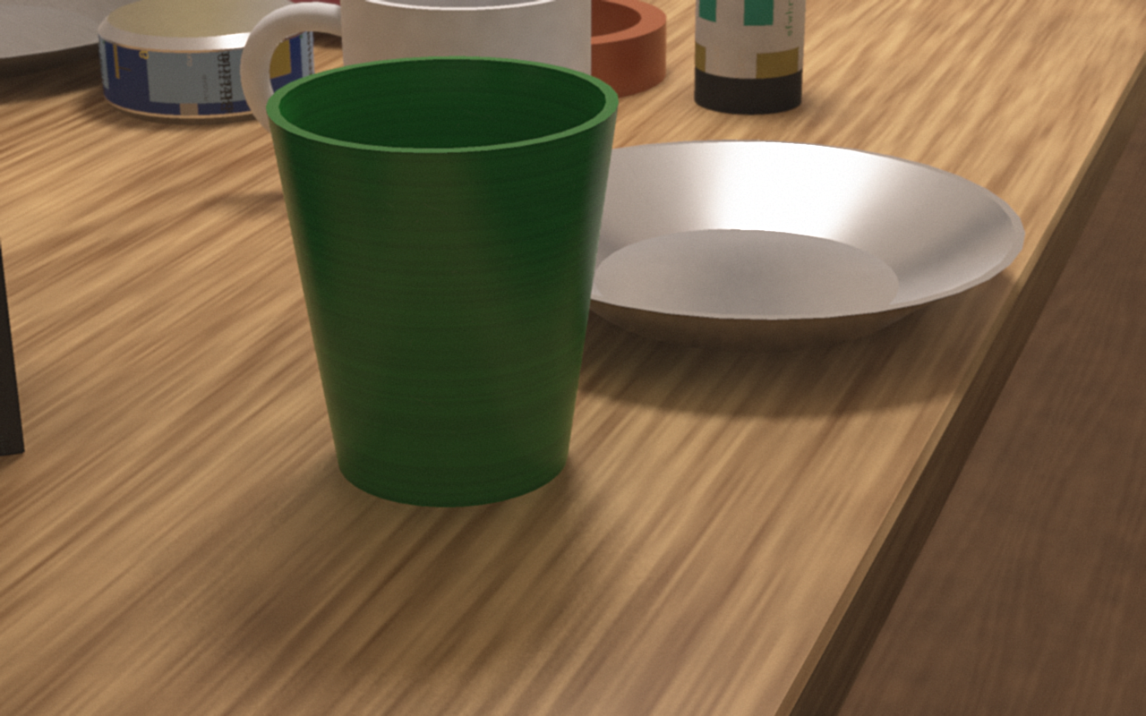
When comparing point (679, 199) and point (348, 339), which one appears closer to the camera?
point (348, 339)

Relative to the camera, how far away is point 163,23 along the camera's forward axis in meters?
0.827

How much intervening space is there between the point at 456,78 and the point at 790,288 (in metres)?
0.147

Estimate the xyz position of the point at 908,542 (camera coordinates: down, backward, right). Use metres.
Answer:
(0.047, -0.531, 0.085)

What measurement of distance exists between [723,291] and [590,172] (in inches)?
6.13

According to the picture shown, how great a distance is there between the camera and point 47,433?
0.554 m

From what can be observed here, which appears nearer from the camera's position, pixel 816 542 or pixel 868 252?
pixel 816 542

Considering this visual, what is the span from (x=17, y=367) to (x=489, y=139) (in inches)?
6.20

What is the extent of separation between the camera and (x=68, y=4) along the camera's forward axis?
0.985m

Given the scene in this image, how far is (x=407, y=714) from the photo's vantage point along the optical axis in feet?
1.403

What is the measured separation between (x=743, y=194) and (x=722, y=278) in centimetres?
6.3

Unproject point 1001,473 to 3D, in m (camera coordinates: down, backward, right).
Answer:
(0.122, -2.208, 0.452)

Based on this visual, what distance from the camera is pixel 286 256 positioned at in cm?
68.1

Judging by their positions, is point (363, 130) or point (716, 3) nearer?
point (363, 130)

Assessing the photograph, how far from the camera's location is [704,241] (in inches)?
26.80

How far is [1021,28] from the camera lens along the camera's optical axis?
3.148ft

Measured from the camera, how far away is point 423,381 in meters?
0.496
